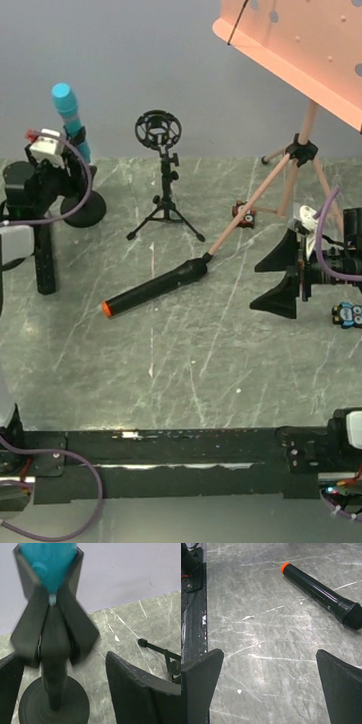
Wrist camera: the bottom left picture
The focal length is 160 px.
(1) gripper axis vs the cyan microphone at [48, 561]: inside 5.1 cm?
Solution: no
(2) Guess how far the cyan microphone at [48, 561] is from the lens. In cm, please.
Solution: 8.9 cm
